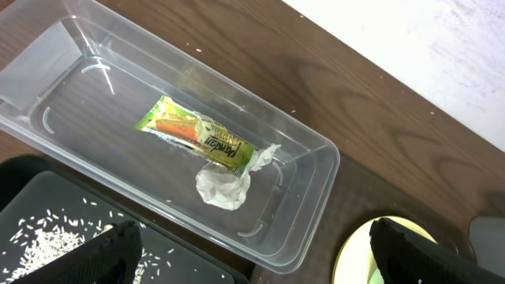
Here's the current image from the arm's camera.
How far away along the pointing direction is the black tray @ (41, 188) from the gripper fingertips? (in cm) 14.7 cm.
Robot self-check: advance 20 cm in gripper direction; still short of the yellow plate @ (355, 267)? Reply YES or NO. NO.
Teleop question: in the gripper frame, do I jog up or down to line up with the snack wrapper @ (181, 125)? Down.
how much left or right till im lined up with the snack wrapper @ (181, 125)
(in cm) 8.5 cm left.
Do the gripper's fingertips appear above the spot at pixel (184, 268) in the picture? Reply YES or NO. YES.
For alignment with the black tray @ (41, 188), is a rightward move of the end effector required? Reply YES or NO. NO.
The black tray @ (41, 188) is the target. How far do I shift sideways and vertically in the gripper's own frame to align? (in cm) 22.4 cm left, 9.0 cm down.
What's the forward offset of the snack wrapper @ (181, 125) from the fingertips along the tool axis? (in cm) 21.1 cm.
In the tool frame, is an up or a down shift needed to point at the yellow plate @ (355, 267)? Down.
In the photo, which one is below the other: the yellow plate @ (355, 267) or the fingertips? The yellow plate @ (355, 267).
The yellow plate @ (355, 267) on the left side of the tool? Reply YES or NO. NO.
